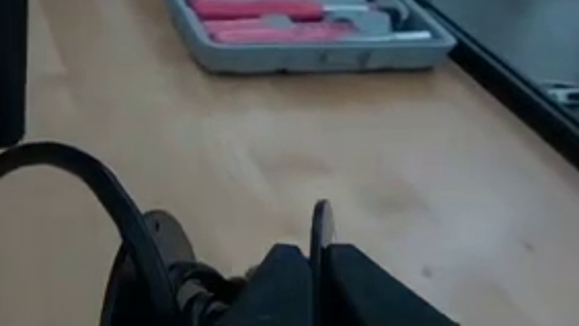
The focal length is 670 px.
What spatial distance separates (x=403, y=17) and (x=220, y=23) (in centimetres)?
15.3

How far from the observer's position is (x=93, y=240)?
30.6cm

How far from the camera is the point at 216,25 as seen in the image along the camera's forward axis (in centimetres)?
46.1

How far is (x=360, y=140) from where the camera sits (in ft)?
1.381

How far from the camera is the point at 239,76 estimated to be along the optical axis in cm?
45.1

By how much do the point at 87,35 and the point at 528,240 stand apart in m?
0.309

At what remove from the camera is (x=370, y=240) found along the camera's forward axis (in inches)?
13.71

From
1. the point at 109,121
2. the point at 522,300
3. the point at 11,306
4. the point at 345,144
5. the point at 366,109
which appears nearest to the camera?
the point at 11,306

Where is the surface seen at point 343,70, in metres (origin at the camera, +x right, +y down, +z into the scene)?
(0.038, -0.066, 0.486)

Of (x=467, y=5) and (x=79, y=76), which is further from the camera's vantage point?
(x=467, y=5)

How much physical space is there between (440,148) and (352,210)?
99 millimetres

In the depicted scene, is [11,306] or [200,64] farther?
[200,64]

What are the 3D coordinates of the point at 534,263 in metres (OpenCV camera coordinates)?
(0.129, 0.053, 0.362)

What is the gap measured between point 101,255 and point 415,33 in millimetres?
308

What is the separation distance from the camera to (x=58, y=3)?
0.482 metres

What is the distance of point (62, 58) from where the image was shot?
16.63 inches

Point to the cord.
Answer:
(163, 281)

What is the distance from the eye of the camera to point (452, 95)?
0.494 m
